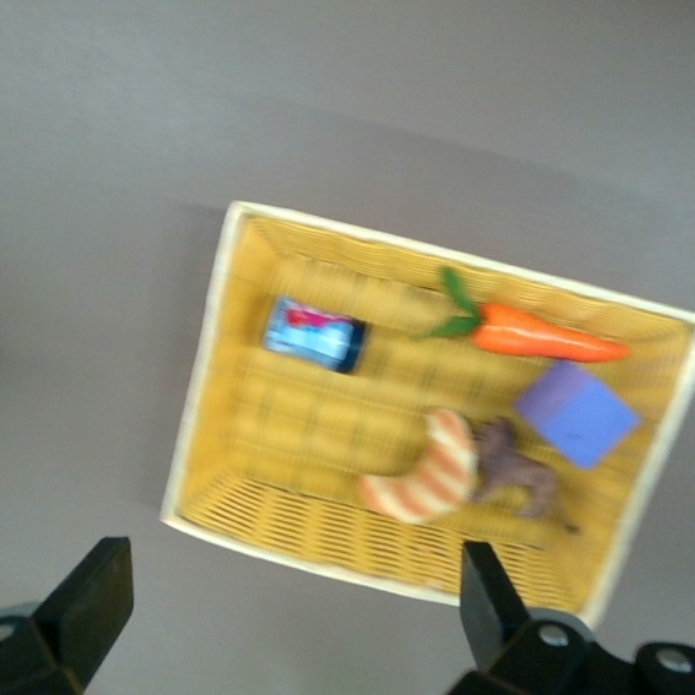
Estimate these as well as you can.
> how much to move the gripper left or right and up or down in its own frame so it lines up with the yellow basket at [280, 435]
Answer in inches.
left by 1.6 inches / down by 2.4 inches
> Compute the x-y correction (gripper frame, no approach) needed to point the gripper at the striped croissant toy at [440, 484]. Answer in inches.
right by 4.0 inches / down by 3.8 inches
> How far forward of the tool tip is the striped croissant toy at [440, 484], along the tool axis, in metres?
approx. 0.318 metres
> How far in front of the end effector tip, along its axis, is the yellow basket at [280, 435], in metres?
approx. 0.350 metres
